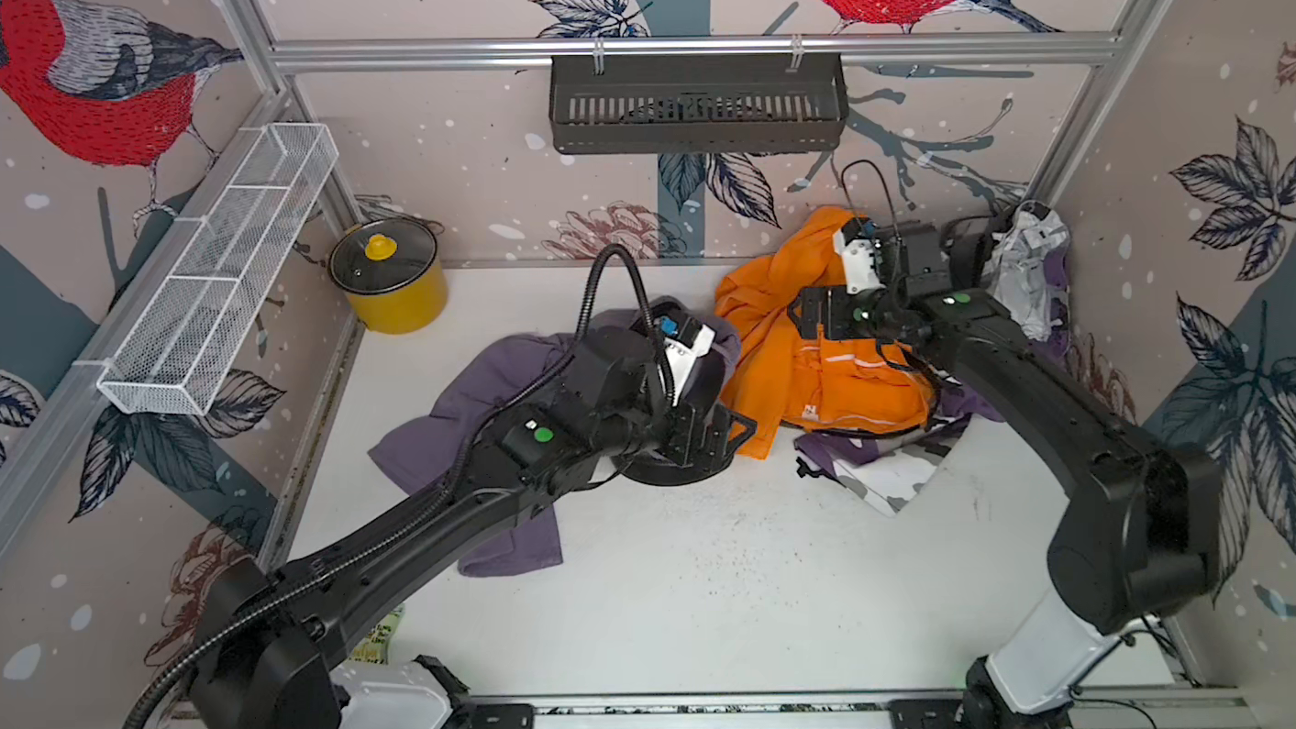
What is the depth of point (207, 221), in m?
0.783
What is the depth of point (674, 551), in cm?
89.0
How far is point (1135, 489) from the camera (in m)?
0.459
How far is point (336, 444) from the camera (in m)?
1.000
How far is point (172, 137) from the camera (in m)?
0.803
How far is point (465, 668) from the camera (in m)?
0.808
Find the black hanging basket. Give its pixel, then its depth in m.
(605, 104), 1.082 m
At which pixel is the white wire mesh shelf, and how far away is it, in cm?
(211, 274), 79.1 cm
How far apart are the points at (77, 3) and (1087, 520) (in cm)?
101.2
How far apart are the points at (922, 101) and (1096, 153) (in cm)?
27.7
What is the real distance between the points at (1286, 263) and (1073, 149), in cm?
43.2
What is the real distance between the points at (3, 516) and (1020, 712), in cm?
90.3
